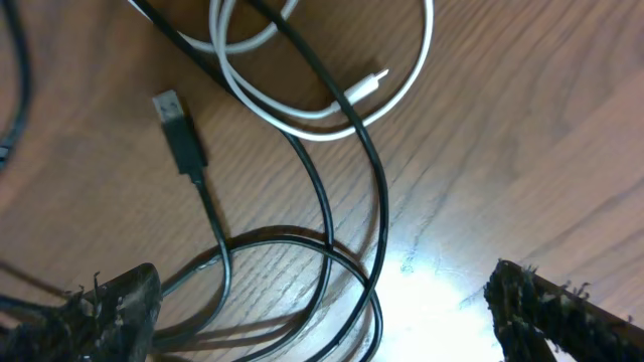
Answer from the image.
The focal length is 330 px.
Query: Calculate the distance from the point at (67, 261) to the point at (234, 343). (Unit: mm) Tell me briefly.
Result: Close to 101 mm.
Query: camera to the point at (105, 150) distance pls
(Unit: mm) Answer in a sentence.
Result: It's roughly 163 mm from the lens.
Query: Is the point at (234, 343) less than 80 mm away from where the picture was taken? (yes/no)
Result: No.
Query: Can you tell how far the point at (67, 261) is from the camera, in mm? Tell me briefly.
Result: Close to 173 mm.
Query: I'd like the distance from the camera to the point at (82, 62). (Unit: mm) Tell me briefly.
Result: Close to 155 mm.
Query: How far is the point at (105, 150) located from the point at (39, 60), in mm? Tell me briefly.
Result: Roughly 50 mm.
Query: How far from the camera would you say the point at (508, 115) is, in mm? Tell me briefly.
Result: Maybe 169 mm.
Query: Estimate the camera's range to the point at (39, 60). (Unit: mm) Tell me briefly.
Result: 154 mm or so.
